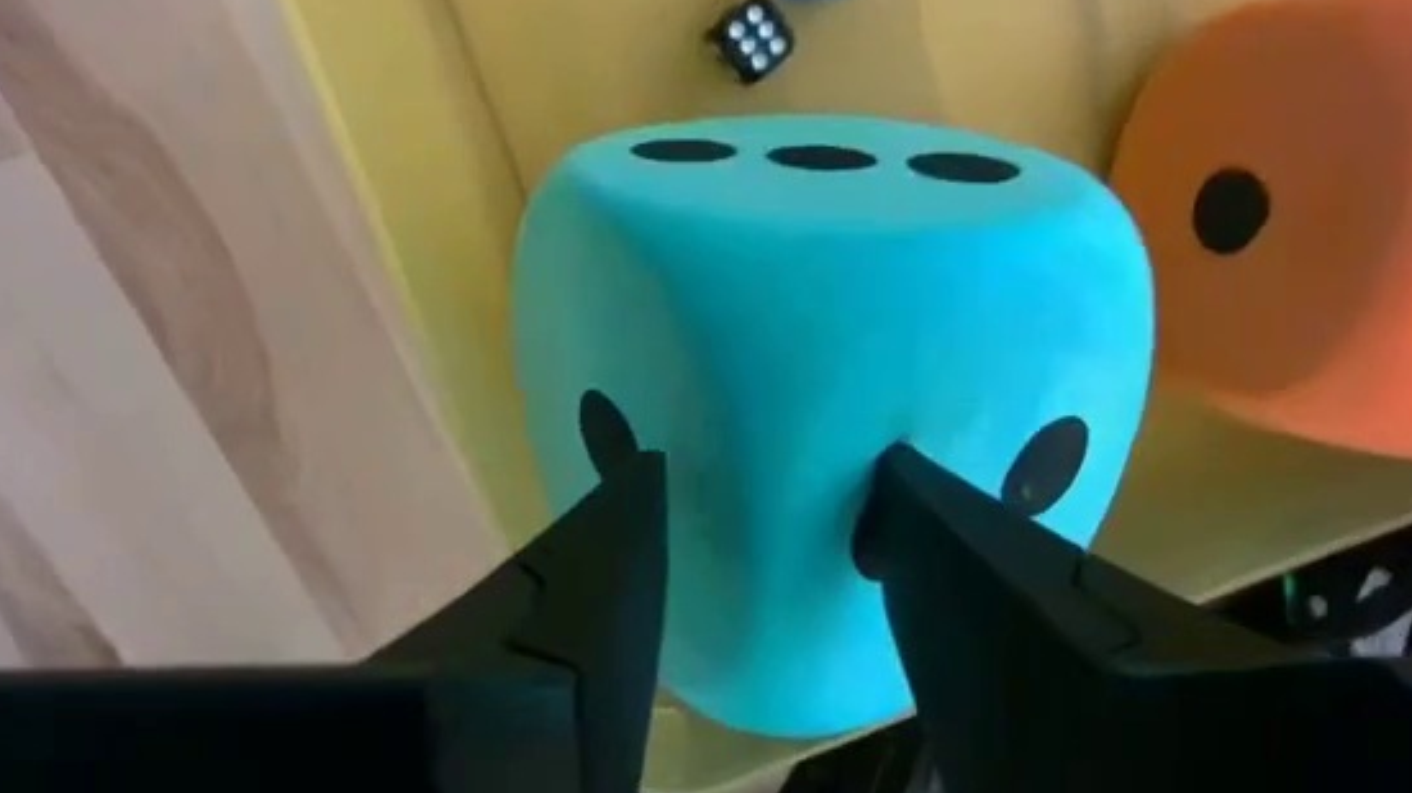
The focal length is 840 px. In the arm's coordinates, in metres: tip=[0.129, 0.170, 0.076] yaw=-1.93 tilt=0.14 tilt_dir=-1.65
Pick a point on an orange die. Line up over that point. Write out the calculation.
Orange die: pixel (1323, 168)
Spot straight below the gripper: (789, 497)
Offset right in the image ~ 0.099 m
Offset up in the image ~ 0.037 m
Image right, in the arm's axes = (cos(yaw), sin(yaw)) = (cos(-1.93), sin(-1.93)) = (-0.352, -0.936)
Image up, in the arm's axes = (-sin(yaw), cos(yaw)) = (0.936, -0.352)
Move = offset right * image right + offset up * image up = 0.099 * (-0.352, -0.936) + 0.037 * (0.936, -0.352) = (0.000, -0.106) m
New position = tip + move = (0.129, 0.170) + (0.000, -0.106) = (0.129, 0.064) m
Distance to move = sqrt(0.000**2 + (-0.106)**2) = 0.106 m
Already lined up (within 0.02 m)? 0.106 >= 0.02, so no
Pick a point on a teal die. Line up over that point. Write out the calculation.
Teal die: pixel (827, 286)
Spot straight below the gripper: (789, 497)
Offset right in the image ~ 0.003 m
Offset up in the image ~ 0.028 m
Image right, in the arm's axes = (cos(yaw), sin(yaw)) = (cos(-1.93), sin(-1.93)) = (-0.352, -0.936)
Image up, in the arm's axes = (-sin(yaw), cos(yaw)) = (0.936, -0.352)
Move = offset right * image right + offset up * image up = 0.003 * (-0.352, -0.936) + 0.028 * (0.936, -0.352) = (0.025, -0.013) m
New position = tip + move = (0.129, 0.170) + (0.025, -0.013) = (0.154, 0.157) m
Distance to move = sqrt(0.025**2 + (-0.013)**2) = 0.028 m
Already lined up (within 0.02 m)? 0.028 >= 0.02, so no
